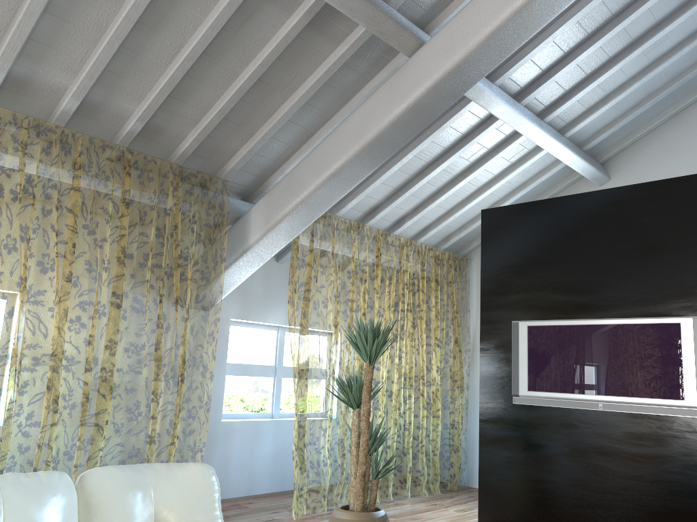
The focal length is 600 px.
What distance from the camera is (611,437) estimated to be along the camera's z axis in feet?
13.7

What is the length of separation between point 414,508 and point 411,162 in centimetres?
310

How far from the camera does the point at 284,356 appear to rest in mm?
6263

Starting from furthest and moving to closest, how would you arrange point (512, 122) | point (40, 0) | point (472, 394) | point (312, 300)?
1. point (312, 300)
2. point (472, 394)
3. point (512, 122)
4. point (40, 0)

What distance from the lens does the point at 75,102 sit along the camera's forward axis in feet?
12.2

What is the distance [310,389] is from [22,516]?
9706 millimetres

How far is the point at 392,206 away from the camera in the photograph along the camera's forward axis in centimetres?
579

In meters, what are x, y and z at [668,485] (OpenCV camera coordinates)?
(2.06, 1.45, 3.89)

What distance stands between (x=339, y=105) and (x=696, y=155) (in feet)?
11.6

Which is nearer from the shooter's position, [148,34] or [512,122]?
[148,34]

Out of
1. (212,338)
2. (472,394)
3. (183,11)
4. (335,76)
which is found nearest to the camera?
(183,11)

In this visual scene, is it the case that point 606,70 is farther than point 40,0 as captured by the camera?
Yes

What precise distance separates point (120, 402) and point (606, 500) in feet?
22.7

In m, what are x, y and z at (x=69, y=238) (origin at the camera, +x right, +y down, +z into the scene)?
(-6.06, -0.50, 13.13)

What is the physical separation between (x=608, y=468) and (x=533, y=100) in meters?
2.96

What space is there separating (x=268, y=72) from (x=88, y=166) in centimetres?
610

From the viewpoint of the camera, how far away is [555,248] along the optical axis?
4693mm

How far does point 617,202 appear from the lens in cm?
443

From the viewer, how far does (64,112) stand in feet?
12.3

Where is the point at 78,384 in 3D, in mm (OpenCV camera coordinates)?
(-3840, 1758, 8588)

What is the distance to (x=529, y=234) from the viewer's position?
4855 mm

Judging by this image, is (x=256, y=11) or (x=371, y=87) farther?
(x=371, y=87)

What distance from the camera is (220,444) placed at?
17.7 ft
